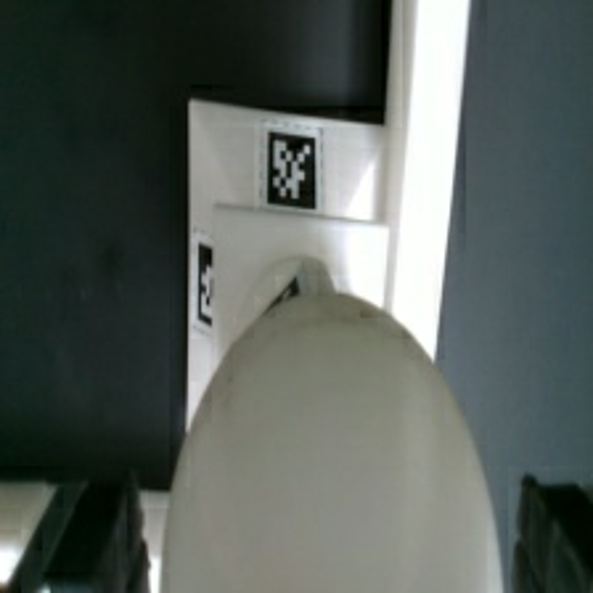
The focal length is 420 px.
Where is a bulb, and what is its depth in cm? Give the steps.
Position in the image: (319, 451)
Endpoints: (186, 443), (472, 443)
Apparent size = 472 − 186 = 286 px
Physical size ≈ 4.8 cm
Distance = focal length × physical size ÷ apparent size = 420 × 4.8 ÷ 286 = 7.0 cm
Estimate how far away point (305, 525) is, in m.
0.063
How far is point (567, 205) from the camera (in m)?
0.205
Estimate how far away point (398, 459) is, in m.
0.066
